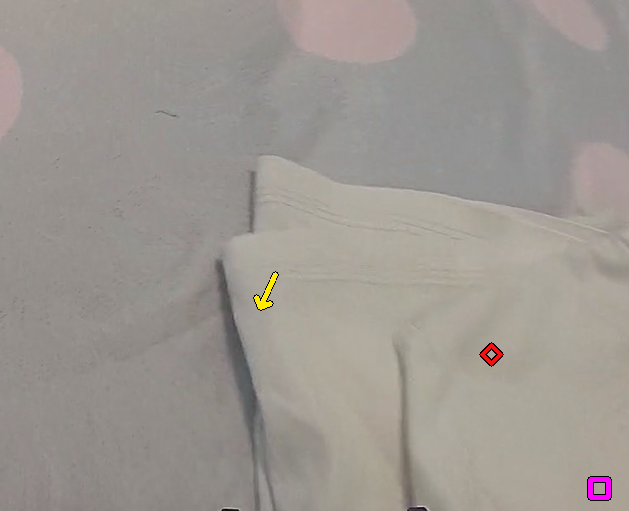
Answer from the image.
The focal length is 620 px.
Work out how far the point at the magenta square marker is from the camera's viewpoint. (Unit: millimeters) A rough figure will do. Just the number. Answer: 230
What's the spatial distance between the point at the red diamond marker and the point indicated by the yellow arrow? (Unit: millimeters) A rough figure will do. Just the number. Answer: 93
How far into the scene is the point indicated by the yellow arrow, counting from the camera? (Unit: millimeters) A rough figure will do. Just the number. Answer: 205
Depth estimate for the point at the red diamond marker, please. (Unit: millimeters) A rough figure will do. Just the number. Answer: 233
